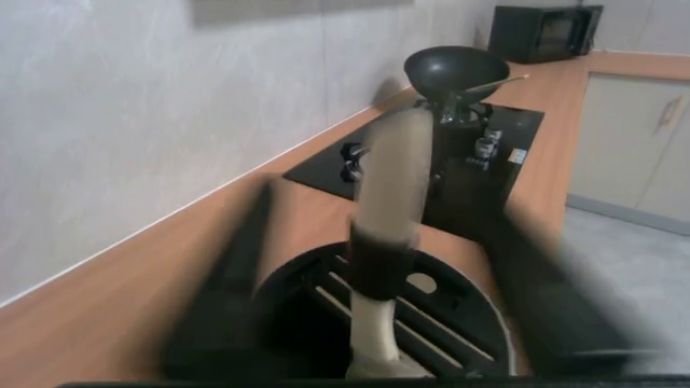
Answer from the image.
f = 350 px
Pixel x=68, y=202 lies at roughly 50 centimetres from the camera.
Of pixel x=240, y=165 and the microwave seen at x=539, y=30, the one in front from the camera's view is pixel x=240, y=165.
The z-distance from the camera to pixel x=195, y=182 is 69 centimetres.
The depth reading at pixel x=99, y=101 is 49 centimetres.
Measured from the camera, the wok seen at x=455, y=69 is 104 centimetres away.
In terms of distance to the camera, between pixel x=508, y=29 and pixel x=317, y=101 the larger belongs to pixel x=508, y=29.
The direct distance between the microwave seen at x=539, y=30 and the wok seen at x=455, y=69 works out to 64 centimetres.
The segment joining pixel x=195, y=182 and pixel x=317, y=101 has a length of 39 centimetres.
